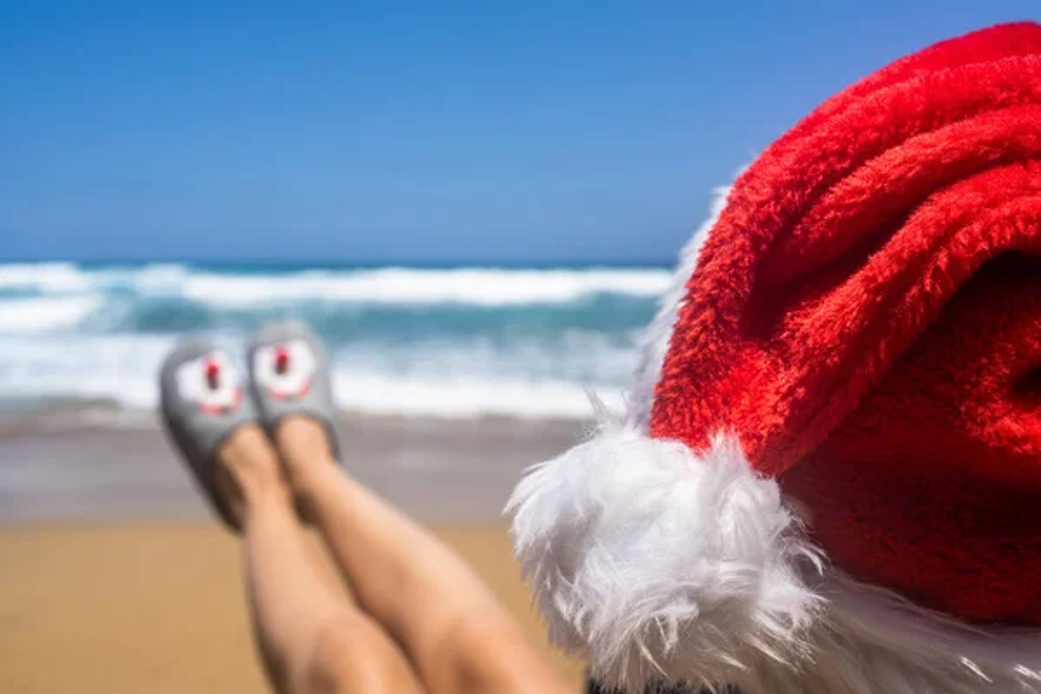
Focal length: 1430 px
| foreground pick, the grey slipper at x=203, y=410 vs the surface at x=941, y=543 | The surface at x=941, y=543 |
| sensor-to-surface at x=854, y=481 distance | 0.757 m |
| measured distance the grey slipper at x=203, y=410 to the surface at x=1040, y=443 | 1.016 m |
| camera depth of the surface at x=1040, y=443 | 0.736 m |
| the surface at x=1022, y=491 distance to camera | 0.749 m |
